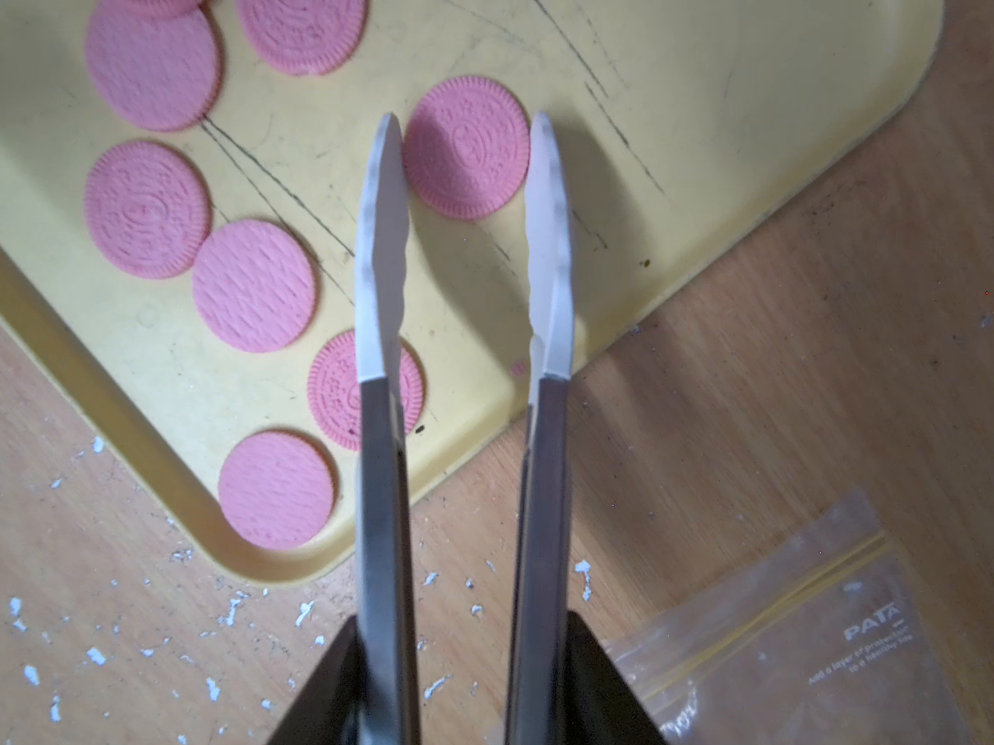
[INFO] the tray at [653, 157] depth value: 0.154 metres.
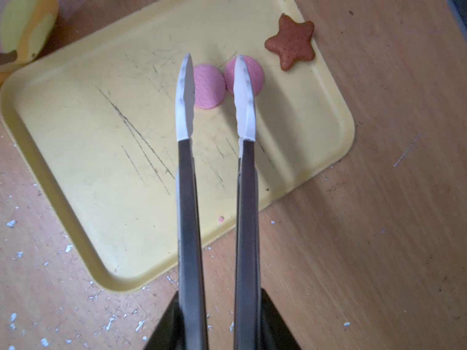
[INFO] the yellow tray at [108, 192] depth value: 0.206 metres.
